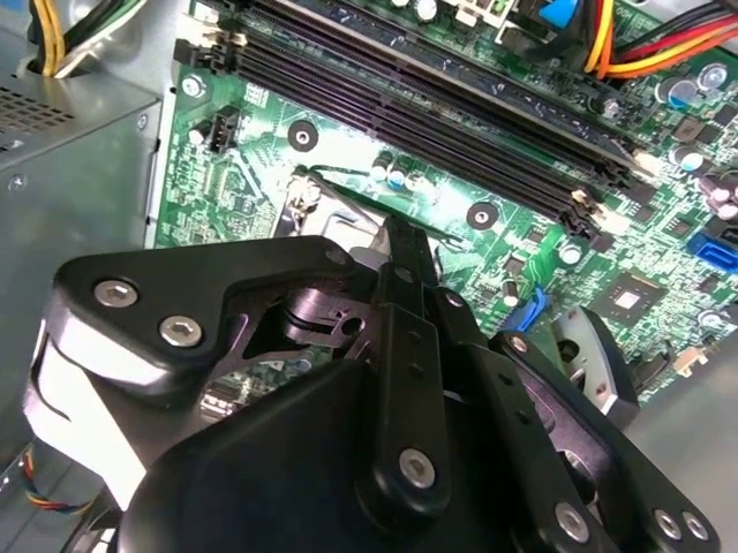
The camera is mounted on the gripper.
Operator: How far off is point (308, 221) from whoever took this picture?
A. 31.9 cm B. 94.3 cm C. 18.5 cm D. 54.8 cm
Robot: C
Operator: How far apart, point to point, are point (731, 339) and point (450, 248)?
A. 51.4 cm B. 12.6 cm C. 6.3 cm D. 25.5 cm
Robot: B
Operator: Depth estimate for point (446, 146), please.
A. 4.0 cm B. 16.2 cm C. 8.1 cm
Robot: B
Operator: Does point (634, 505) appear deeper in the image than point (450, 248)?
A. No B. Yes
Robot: A
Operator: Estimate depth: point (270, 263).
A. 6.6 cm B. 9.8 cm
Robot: B
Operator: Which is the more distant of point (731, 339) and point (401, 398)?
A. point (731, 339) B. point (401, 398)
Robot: A
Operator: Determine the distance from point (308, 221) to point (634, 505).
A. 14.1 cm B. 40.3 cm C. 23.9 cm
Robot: A
